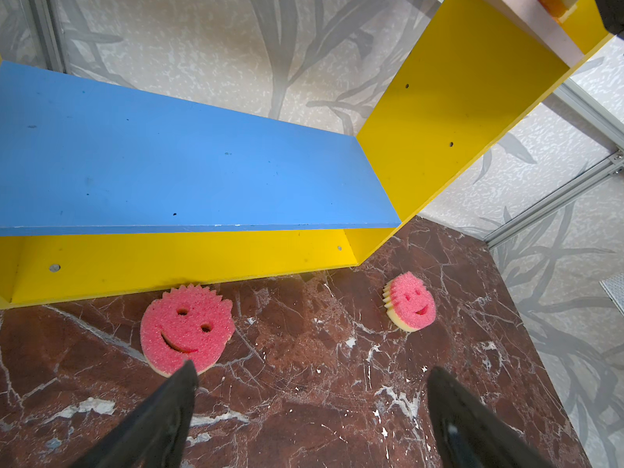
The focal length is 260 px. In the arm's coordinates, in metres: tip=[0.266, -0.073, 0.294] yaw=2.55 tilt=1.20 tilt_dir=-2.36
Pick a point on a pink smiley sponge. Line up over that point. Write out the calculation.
Pink smiley sponge: at (185, 328)
Going straight down, the gripper lands at: (196, 441)
Error right in the picture ≈ -0.041 m
Error up in the picture ≈ 0.097 m
Picture right, in the arm's axes = (cos(yaw), sin(yaw)) = (cos(2.55), sin(2.55)) = (-0.830, 0.558)
Picture up, in the arm's axes = (-sin(yaw), cos(yaw)) = (-0.558, -0.830)
Move = error right · picture right + error up · picture up = -0.041 · (-0.830, 0.558) + 0.097 · (-0.558, -0.830) = (-0.020, -0.103) m
New position = tip + move = (0.266, -0.073) + (-0.020, -0.103) = (0.246, -0.176) m
Length of the move = √((-0.020)² + (-0.103)²) = 0.105 m
Lined up to begin with (within 0.02 m)? 0.105 ≥ 0.02, so no
